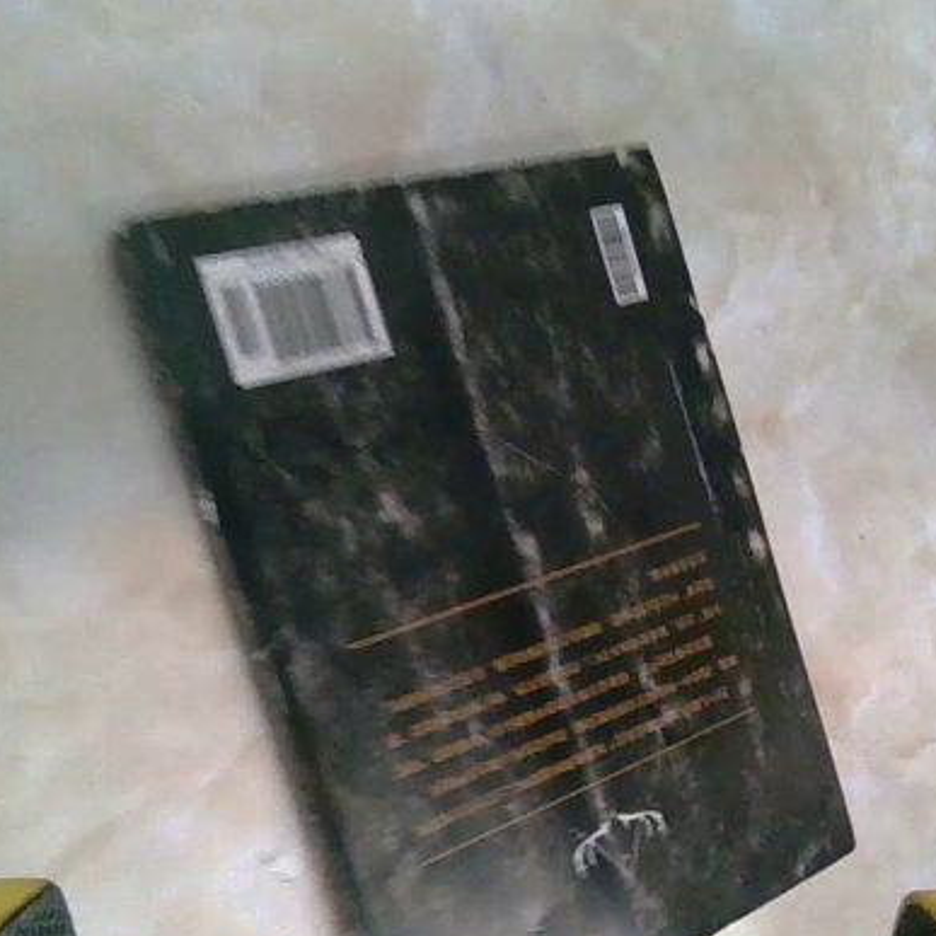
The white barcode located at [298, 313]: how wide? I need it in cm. 3.8 centimeters.
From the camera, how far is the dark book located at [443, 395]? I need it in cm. 23.1 centimeters.
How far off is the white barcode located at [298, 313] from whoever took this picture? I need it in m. 0.218 meters.
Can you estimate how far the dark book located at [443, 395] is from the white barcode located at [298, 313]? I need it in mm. 39 millimeters.
